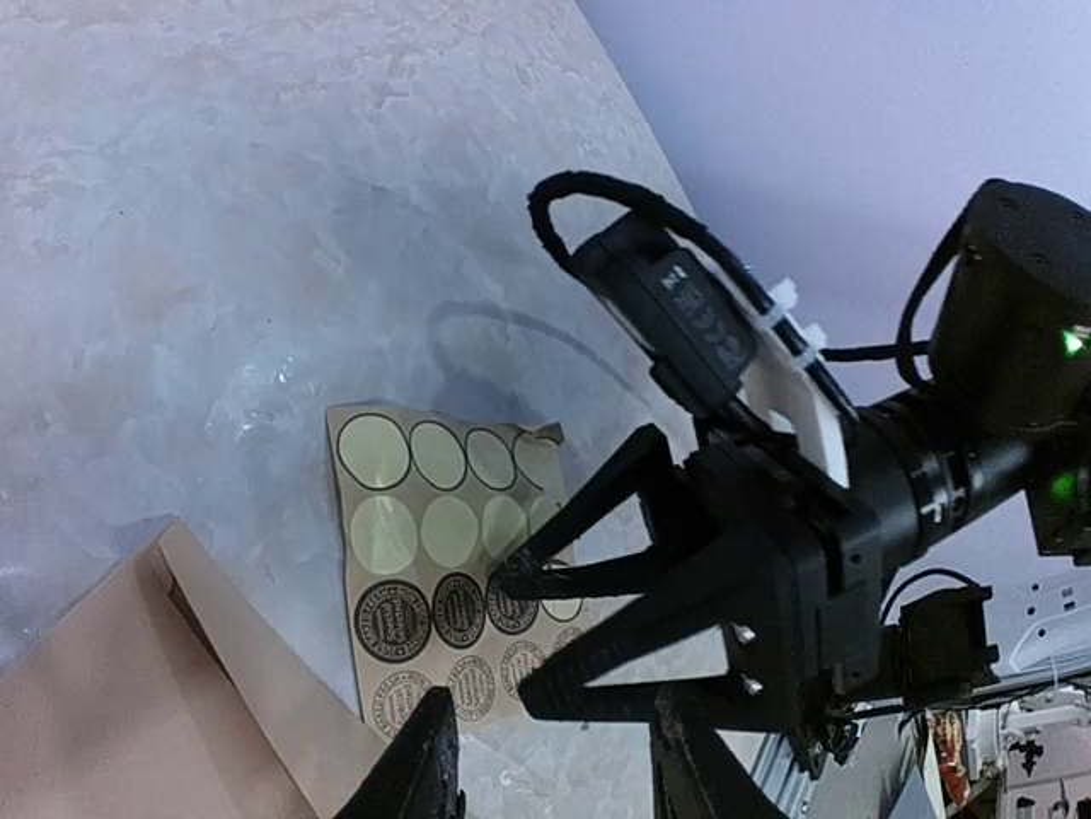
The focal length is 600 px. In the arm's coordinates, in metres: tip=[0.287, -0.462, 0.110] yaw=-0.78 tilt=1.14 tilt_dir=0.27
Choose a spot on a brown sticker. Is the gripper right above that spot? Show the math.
Brown sticker: at (471, 681)
Spot straight below the gripper: (305, 688)
Error right in the image ~ 0.065 m
Error up in the image ~ 0.005 m
Image right, in the arm's axes = (cos(yaw), sin(yaw)) = (cos(-0.78), sin(-0.78)) = (0.711, -0.703)
Image up, in the arm's axes = (-sin(yaw), cos(yaw)) = (0.703, 0.711)
Move = error right * image right + error up * image up = 0.065 * (0.711, -0.703) + 0.005 * (0.703, 0.711) = (0.050, -0.042) m
Target = tip + move = (0.287, -0.462) + (0.050, -0.042) = (0.337, -0.504) m
Distance to move = sqrt(0.050**2 + (-0.042)**2) = 0.065 m
Lined up (within 0.02 m)? 0.065 >= 0.02, so no
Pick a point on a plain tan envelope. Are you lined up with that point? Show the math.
Plain tan envelope: at (126, 720)
Spot straight below the gripper: (305, 688)
Error right in the image ~ -0.054 m
Error up in the image ~ -0.015 m
Image right, in the arm's axes = (cos(yaw), sin(yaw)) = (cos(-0.78), sin(-0.78)) = (0.711, -0.703)
Image up, in the arm's axes = (-sin(yaw), cos(yaw)) = (0.703, 0.711)
Move = error right * image right + error up * image up = -0.054 * (0.711, -0.703) + (-0.015) * (0.703, 0.711) = (-0.049, 0.027) m
Target = tip + move = (0.287, -0.462) + (-0.049, 0.027) = (0.238, -0.435) m
Distance to move = sqrt((-0.049)**2 + 0.027**2) = 0.056 m
Lined up (within 0.02 m)? 0.056 >= 0.02, so no
